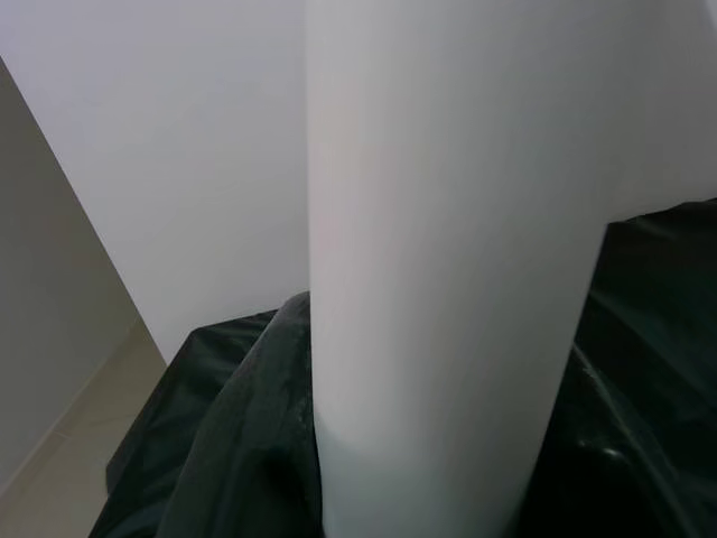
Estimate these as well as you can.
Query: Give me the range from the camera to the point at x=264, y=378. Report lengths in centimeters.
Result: 6.3 centimeters.
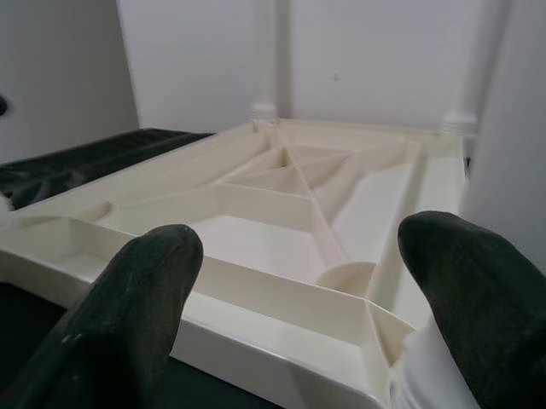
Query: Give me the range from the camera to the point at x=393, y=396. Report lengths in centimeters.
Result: 9.9 centimeters.
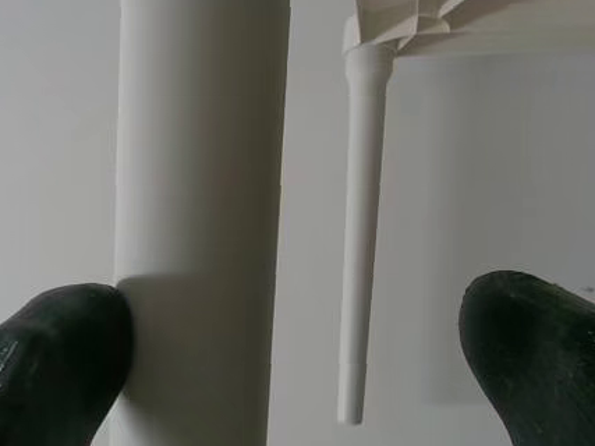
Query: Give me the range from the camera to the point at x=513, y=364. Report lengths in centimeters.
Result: 8.8 centimeters.
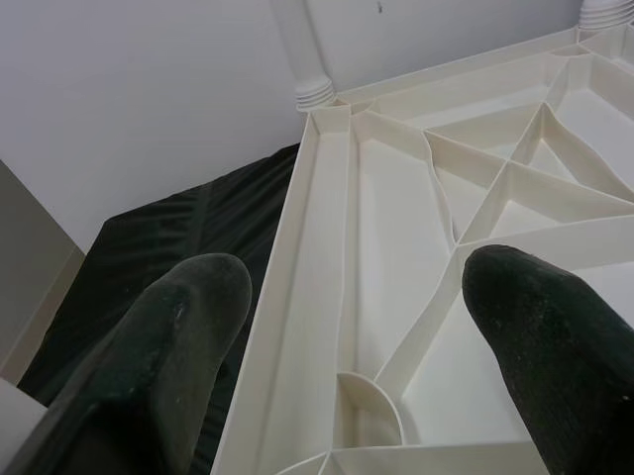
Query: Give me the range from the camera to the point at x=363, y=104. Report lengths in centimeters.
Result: 44.6 centimeters.
